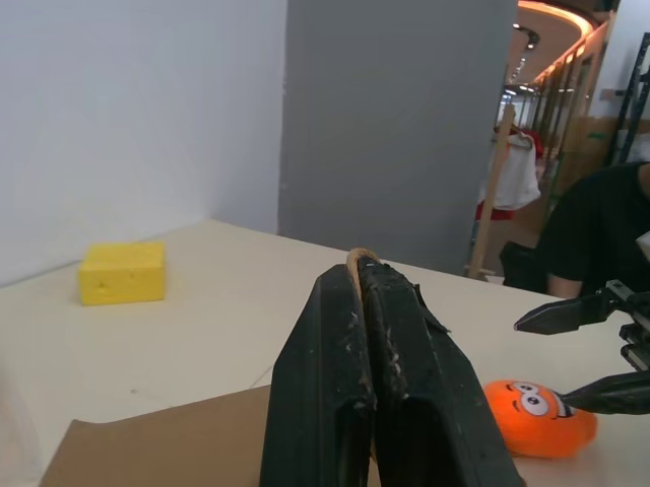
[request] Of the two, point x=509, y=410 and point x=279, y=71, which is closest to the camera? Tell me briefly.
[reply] Going with point x=509, y=410.
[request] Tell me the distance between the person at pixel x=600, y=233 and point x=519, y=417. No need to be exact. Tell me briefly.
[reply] 713 millimetres or so.
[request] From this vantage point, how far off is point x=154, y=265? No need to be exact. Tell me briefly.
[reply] About 537 millimetres from the camera.
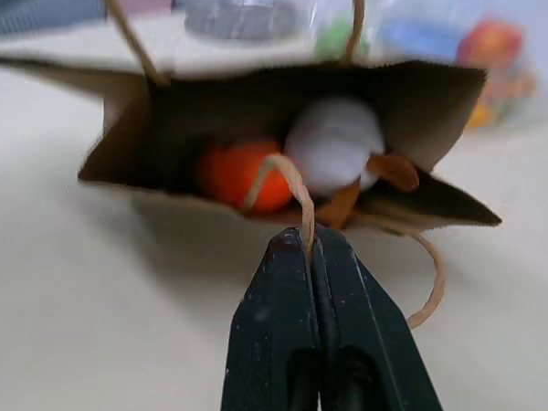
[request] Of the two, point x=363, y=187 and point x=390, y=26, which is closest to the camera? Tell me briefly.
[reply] Going with point x=363, y=187.
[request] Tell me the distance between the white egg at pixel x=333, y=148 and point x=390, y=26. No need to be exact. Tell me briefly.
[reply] 350 millimetres or so.
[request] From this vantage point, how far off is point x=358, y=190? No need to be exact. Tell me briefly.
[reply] About 202 millimetres from the camera.
